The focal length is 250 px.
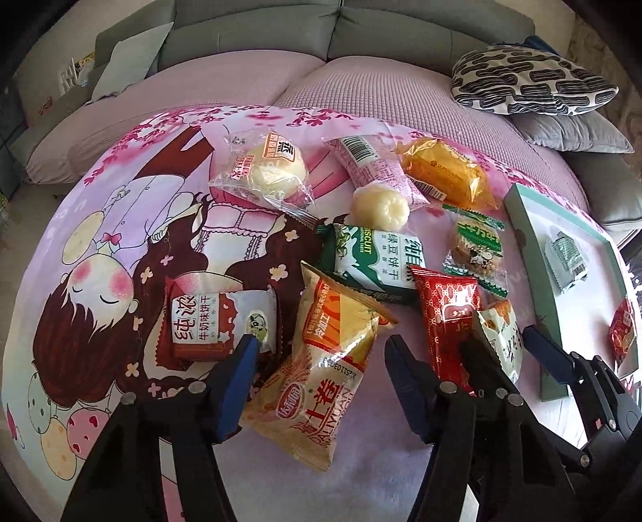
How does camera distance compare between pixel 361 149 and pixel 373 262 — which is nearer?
pixel 373 262

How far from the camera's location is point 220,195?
19.4 centimetres

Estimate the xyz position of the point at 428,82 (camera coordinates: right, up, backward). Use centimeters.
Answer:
(24.7, 44.2, -39.0)

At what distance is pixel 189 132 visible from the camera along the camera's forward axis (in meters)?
0.245

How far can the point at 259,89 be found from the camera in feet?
1.267

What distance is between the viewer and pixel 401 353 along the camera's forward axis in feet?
0.328

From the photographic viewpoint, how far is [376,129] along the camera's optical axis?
264 mm

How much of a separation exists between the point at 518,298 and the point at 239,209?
0.837ft

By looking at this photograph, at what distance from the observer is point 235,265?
0.169m

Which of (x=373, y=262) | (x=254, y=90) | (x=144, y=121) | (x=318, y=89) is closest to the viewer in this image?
(x=373, y=262)

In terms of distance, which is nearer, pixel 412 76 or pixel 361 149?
pixel 361 149

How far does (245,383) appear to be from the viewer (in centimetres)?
9.3

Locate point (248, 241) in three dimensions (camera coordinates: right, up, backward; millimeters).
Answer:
(-53, 26, -177)

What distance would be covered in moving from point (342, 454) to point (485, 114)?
22.63 inches

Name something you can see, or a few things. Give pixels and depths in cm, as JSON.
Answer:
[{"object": "pink cartoon cloth", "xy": [120, 225], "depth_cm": 16.8}, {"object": "orange cake", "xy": [445, 173], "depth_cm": 18.5}, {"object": "pink pack", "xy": [373, 165], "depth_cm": 18.6}, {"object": "green biscuit pack", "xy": [377, 257], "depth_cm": 15.1}, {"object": "red-white biscuit pack", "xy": [217, 321], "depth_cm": 12.9}, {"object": "yellow packet", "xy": [325, 361], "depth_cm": 10.2}]

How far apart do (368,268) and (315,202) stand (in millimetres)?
85

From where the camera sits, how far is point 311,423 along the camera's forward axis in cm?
9.4

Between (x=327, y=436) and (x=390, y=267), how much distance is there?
0.103 m
